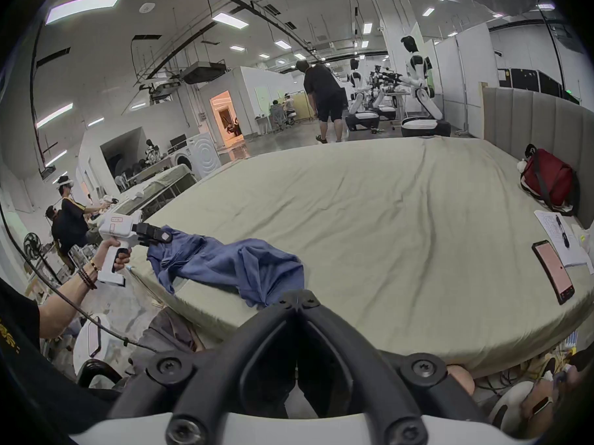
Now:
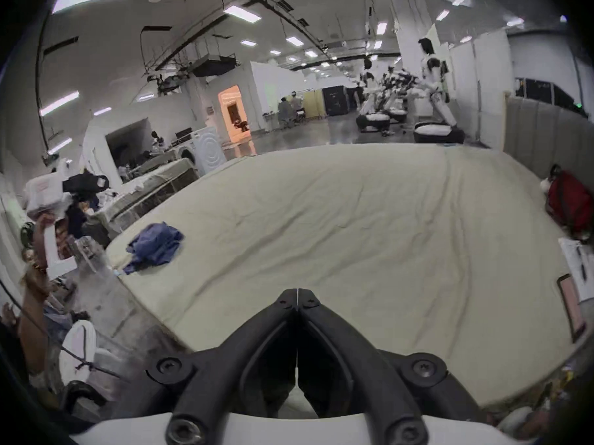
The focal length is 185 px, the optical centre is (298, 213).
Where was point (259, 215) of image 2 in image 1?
[254, 206]
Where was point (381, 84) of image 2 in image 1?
[369, 83]
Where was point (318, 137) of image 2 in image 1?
[309, 137]
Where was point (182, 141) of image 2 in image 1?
[178, 148]
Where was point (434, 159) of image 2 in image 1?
[412, 149]
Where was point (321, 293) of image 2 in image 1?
[303, 258]
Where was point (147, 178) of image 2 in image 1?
[147, 185]
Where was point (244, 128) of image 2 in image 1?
[237, 132]
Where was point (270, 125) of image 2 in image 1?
[262, 128]
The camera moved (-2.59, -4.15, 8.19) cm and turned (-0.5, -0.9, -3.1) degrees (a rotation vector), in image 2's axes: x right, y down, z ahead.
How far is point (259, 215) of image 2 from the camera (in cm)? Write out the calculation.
Same point in image 1: (254, 206)
Lens distortion: small
Without the rotation = (254, 206) rotated by (0.5, 0.9, 3.1) degrees = (258, 202)
Disparity in y = 202 − 215 = -13 px
Pixels from centre = 202 − 213 = -11 px
Depth = (focal length × move down − pixels from centre × move ahead) / disparity = (185 × (-4.15) − (-11) × 8.19) / (-13) = (-767.75 − (-90.09)) / (-13) = -677.66 / (-13) = 52.1 cm
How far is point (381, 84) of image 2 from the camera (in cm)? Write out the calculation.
Same point in image 1: (369, 83)
Lens distortion: too large to triangulate
Estimated depth ≈ 280.4 cm
